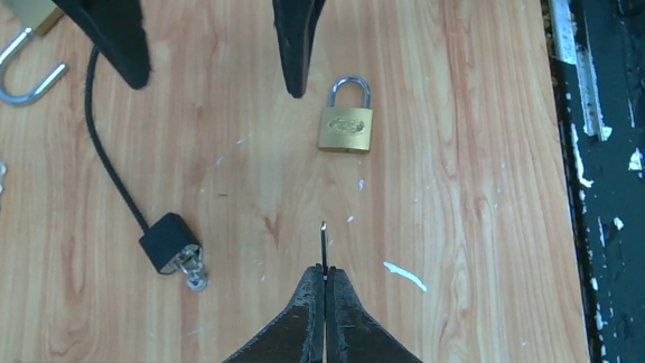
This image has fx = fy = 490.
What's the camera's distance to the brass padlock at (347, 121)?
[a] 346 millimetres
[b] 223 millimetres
a
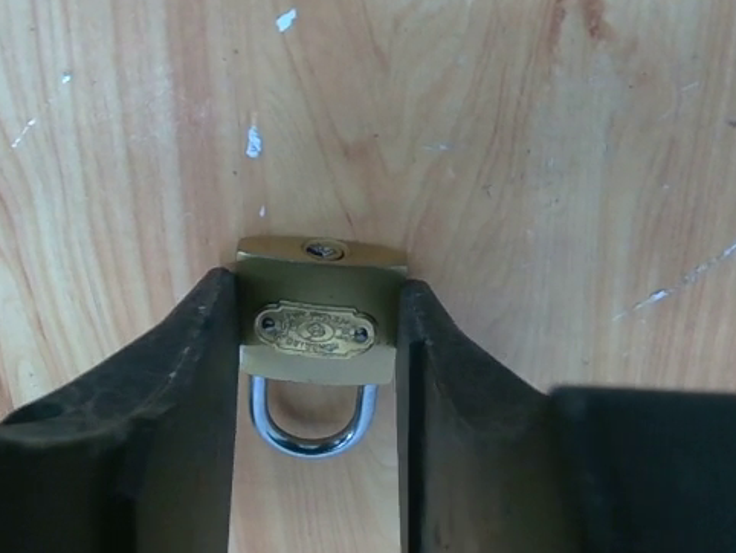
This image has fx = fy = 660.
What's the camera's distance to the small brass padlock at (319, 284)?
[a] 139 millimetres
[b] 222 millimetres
a
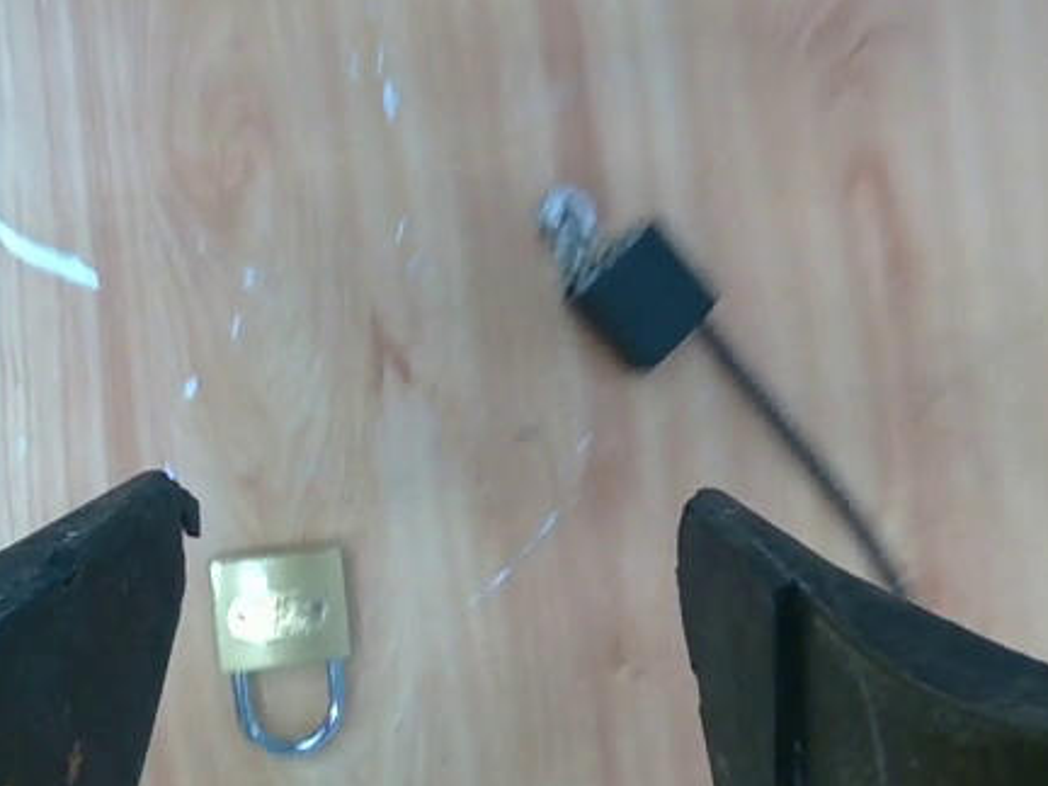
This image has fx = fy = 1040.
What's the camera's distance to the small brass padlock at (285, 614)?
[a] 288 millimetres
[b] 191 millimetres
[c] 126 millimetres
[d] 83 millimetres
a
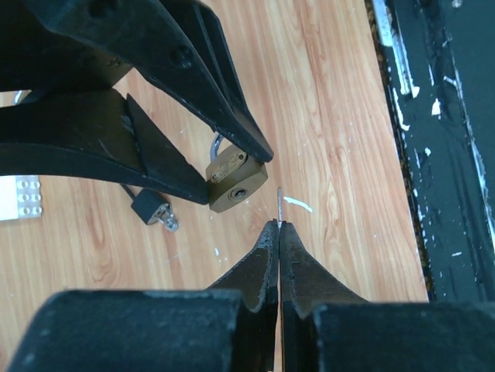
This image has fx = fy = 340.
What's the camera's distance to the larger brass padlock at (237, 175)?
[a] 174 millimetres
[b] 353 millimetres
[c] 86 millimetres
a
